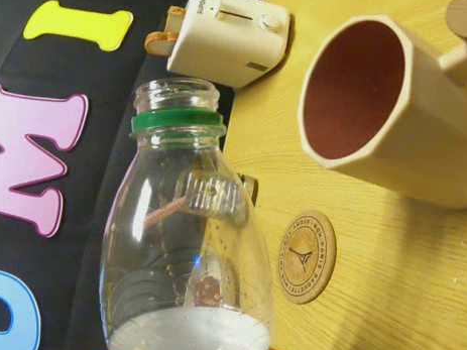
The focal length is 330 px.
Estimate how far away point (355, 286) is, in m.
0.242
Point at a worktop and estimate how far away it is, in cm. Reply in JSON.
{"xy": [451, 298], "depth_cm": 15.2}
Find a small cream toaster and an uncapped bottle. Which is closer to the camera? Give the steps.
Small cream toaster: at (227, 35), depth ≈ 38.4 cm
Uncapped bottle: at (189, 298), depth ≈ 9.3 cm
Depths: 9.3 < 38.4
Answer: uncapped bottle
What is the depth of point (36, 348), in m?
0.638
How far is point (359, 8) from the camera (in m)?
0.291
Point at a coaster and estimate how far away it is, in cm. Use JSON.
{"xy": [307, 256], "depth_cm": 31.5}
